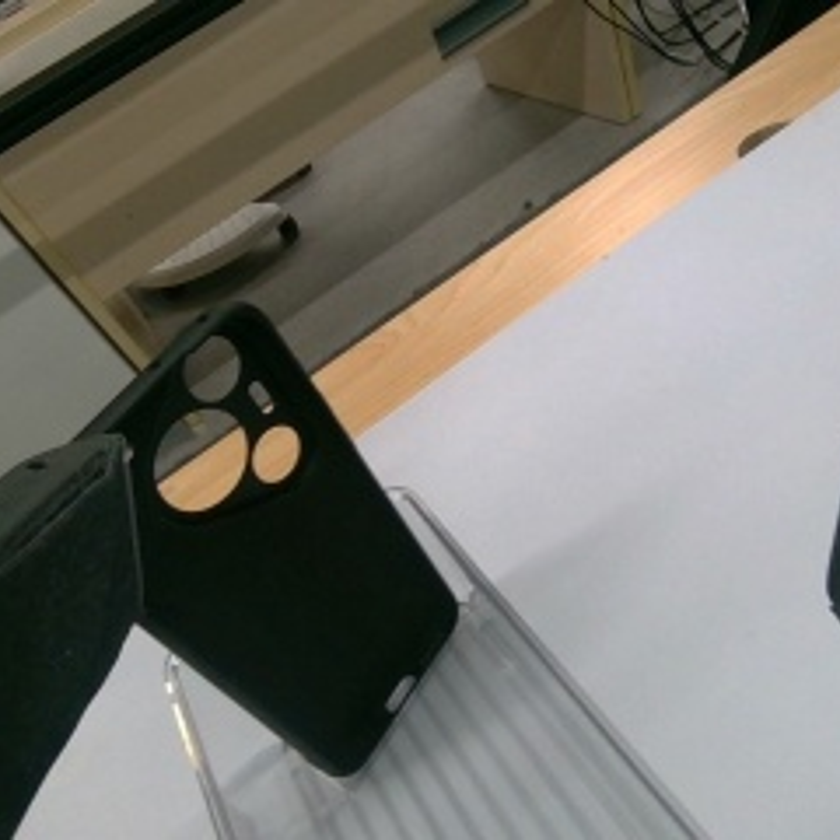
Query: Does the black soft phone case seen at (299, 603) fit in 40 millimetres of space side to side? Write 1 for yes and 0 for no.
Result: 0
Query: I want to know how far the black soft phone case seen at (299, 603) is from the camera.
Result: From where the picture was taken, the black soft phone case seen at (299, 603) is about 236 millimetres away.
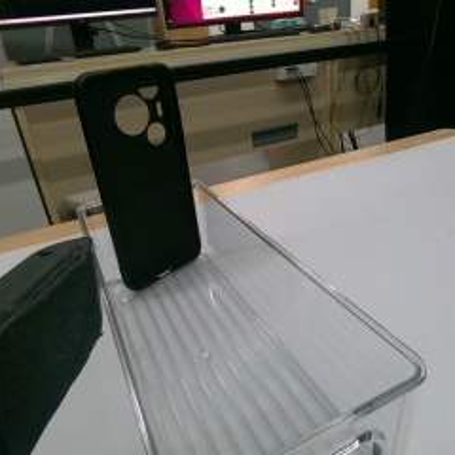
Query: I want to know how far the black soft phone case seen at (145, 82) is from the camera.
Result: From where the picture was taken, the black soft phone case seen at (145, 82) is about 298 millimetres away.
